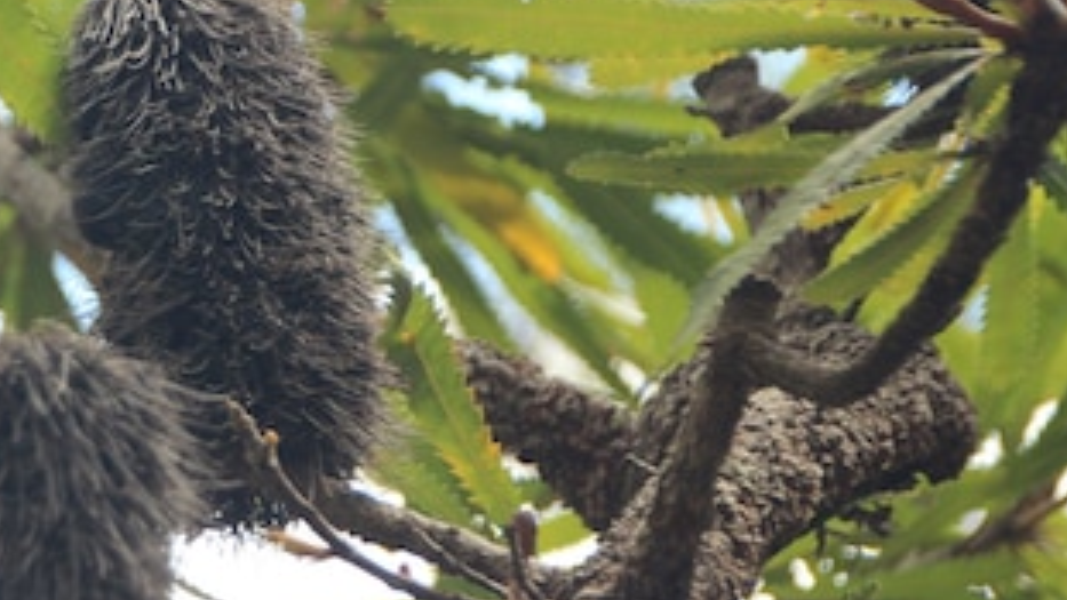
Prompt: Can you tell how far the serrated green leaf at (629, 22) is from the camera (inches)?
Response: ~33.1 inches

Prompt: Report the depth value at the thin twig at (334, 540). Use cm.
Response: ~79.8 centimetres

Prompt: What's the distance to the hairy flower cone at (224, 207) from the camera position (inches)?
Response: ~33.2 inches

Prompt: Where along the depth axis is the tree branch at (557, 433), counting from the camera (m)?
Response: ~0.971 metres

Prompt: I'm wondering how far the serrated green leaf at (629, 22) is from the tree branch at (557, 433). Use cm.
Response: ~16.7 centimetres

